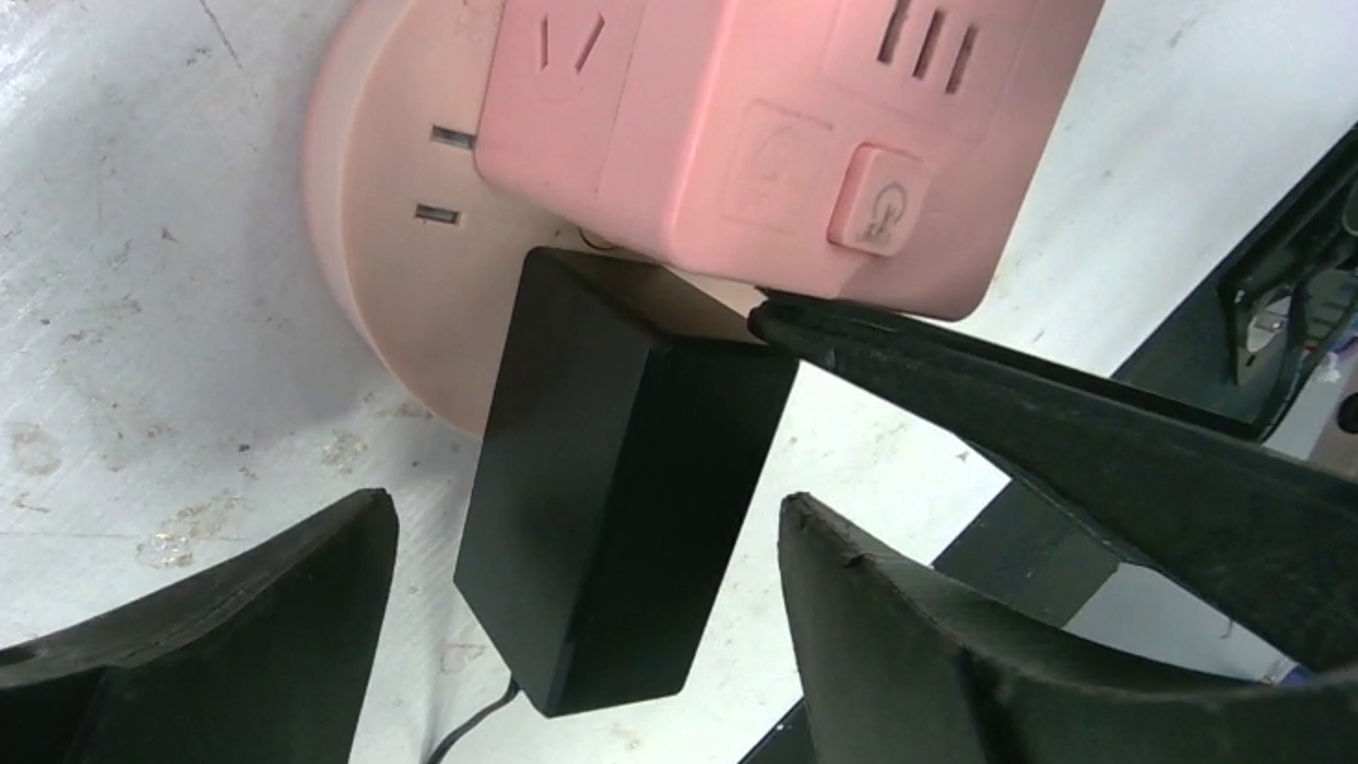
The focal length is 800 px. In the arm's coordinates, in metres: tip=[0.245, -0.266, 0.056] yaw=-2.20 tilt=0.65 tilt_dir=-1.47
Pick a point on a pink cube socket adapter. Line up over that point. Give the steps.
Pink cube socket adapter: pixel (776, 119)
Where the gripper would land: (584, 505)
Error right in the picture ≈ 0.004 m
Error up in the picture ≈ 0.072 m
Picture right, in the arm's axes = (cos(yaw), sin(yaw)) = (cos(-2.20), sin(-2.20)) = (-0.589, -0.808)
Picture up, in the arm's axes = (-sin(yaw), cos(yaw)) = (0.808, -0.589)
Move = error right × picture right + error up × picture up = 0.004 × (-0.589, -0.808) + 0.072 × (0.808, -0.589) = (0.056, -0.046) m
Goal = tip + move = (0.245, -0.266) + (0.056, -0.046) = (0.301, -0.312) m
Distance to move = √(0.056² + (-0.046)²) = 0.072 m
Already lined up (within 0.02 m)? 0.072 ≥ 0.02, so no
